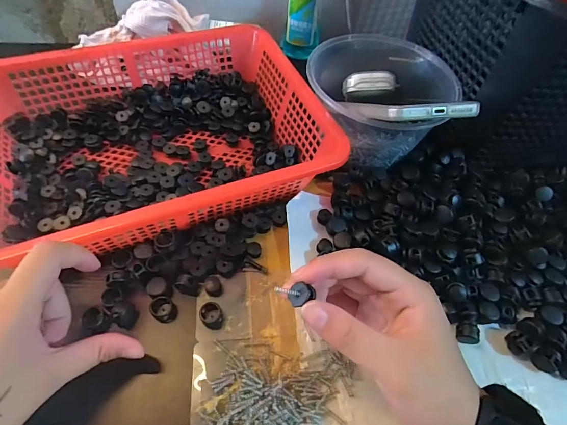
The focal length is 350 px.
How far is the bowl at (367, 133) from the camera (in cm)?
35.7
